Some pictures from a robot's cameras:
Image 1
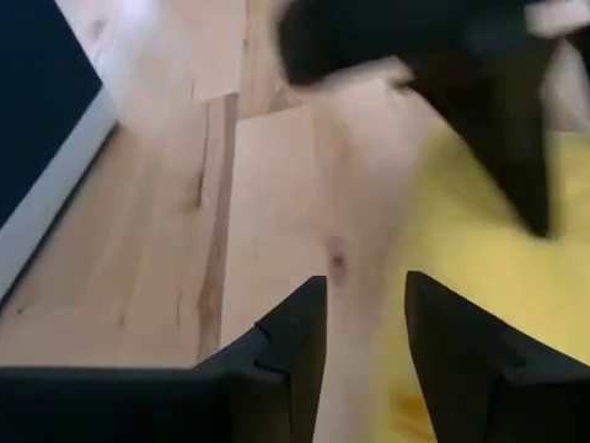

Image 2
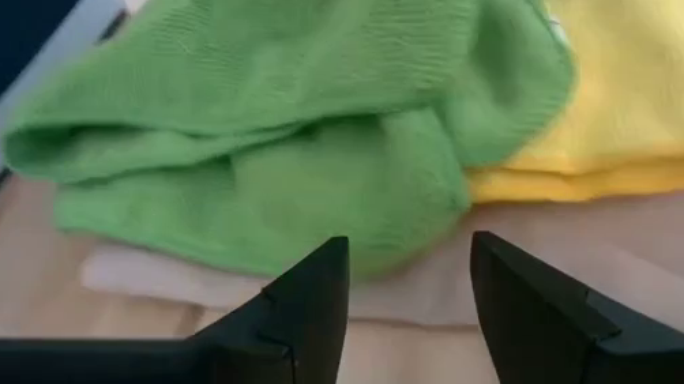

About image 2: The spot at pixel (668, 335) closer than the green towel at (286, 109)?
Yes.
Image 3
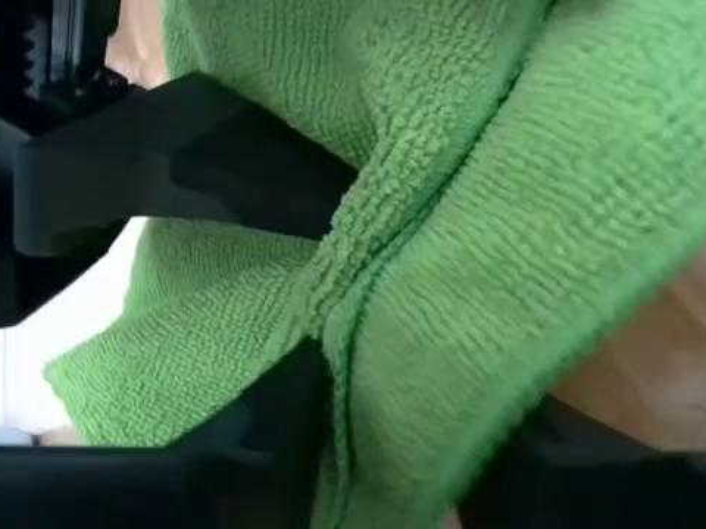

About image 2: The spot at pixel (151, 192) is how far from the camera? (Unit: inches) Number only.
6.7
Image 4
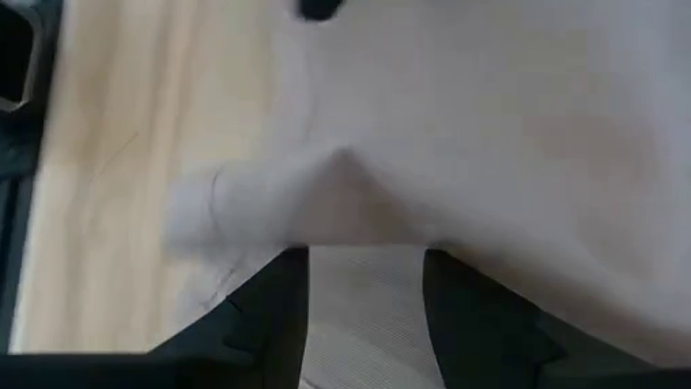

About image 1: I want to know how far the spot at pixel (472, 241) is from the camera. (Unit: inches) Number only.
6.0
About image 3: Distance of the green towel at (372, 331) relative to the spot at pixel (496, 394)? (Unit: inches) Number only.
0.9
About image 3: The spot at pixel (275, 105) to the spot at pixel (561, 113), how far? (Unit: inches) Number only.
2.5
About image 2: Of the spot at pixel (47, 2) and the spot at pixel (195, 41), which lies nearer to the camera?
spot at pixel (195, 41)
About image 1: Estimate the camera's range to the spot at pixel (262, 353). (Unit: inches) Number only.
2.5
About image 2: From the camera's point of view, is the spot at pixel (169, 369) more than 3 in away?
No.
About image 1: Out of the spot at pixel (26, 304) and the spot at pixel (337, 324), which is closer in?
spot at pixel (337, 324)
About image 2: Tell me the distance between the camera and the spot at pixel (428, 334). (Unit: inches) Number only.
6.3
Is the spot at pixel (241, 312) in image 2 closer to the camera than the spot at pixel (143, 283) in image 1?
Yes.
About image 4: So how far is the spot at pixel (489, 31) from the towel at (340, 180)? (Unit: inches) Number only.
2.3
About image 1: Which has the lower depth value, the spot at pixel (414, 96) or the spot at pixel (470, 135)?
spot at pixel (470, 135)
